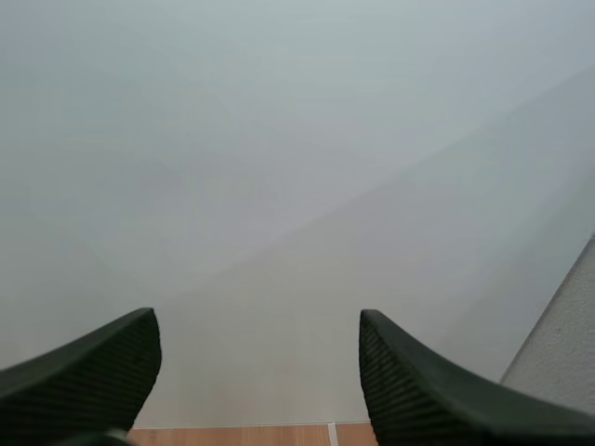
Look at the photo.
Query: Using depth, how far is the point at (469, 366) from the point at (191, 313)?
A. 23.7 cm
B. 72.0 cm
C. 41.3 cm
D. 125.6 cm
Result: C
Query: I need to know: is the point at (203, 275) nearer the camera than the point at (359, 143) is?
A. No
B. Yes
Result: A
Query: Which one's further back, the point at (417, 207) or the point at (469, 366)?
A. the point at (469, 366)
B. the point at (417, 207)
Result: A
Query: What's the camera depth reading for the point at (191, 313)?
A. 11.7 cm
B. 6.2 cm
C. 42.4 cm
D. 22.3 cm
Result: C
Query: Kindly provide the distance between the point at (417, 207) and the point at (397, 267).
A. 7.9 cm
B. 14.6 cm
C. 4.3 cm
Result: A
Query: How far into the scene is the point at (397, 267), counting from the camera?
A. 21.2 cm
B. 81.2 cm
C. 41.5 cm
Result: C
Query: Please report the distance between the lens and the point at (120, 287).
A. 39.2 cm
B. 80.7 cm
Result: A
